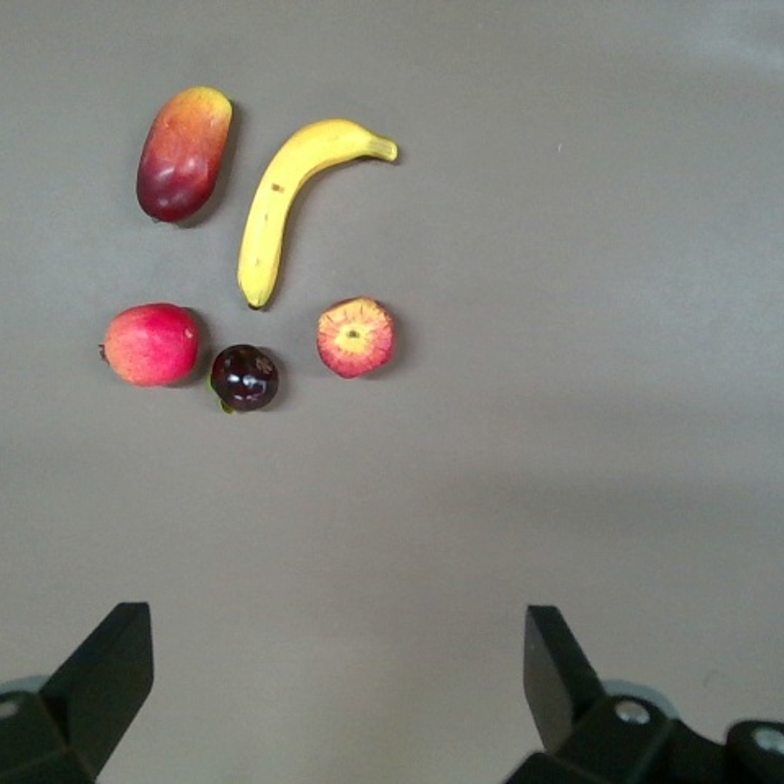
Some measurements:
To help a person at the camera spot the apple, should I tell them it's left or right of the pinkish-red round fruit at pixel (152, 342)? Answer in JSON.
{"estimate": "right"}
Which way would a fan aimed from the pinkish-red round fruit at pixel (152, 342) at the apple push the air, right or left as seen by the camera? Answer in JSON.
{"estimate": "right"}
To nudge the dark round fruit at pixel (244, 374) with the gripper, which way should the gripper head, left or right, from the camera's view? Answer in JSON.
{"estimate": "left"}
